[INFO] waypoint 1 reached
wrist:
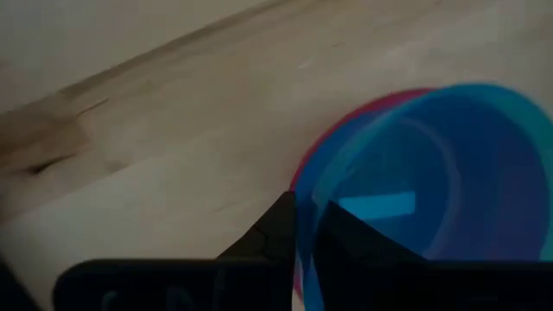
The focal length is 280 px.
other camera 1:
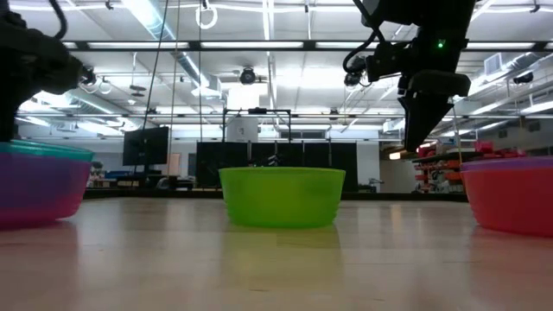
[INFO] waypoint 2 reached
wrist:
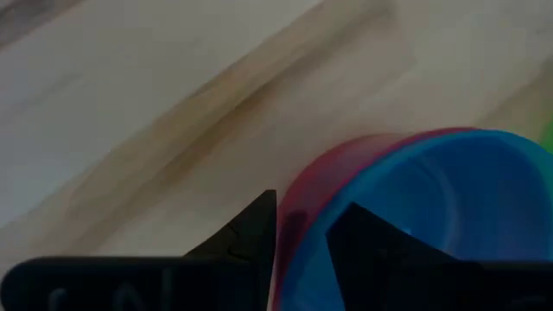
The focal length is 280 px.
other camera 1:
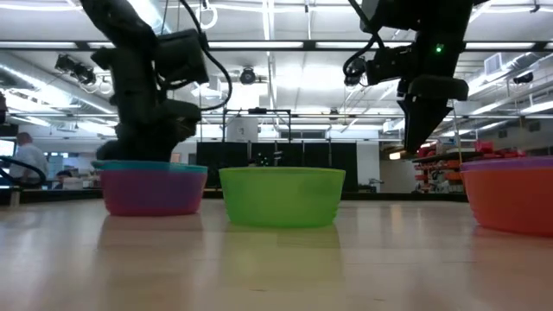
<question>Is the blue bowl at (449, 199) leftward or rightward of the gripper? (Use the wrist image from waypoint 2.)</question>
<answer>Right.</answer>
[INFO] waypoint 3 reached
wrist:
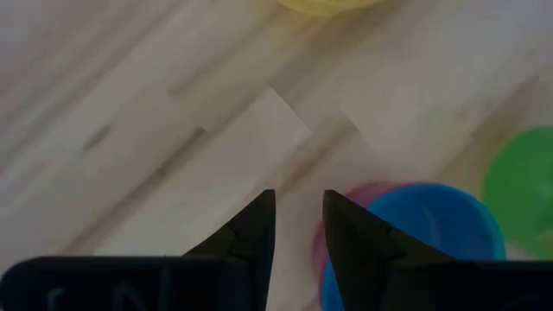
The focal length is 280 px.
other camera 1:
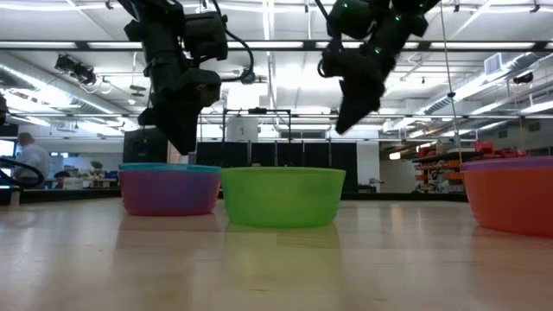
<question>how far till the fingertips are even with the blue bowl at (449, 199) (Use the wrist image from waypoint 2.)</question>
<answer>Roughly 2.8 cm.</answer>
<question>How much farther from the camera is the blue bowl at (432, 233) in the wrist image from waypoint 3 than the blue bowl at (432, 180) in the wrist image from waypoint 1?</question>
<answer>7.5 cm.</answer>
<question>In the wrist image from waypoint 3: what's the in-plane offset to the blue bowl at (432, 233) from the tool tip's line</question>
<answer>Right by 10.5 cm / down by 6.9 cm.</answer>
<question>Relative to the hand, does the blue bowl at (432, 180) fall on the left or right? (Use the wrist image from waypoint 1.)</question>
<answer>Right.</answer>
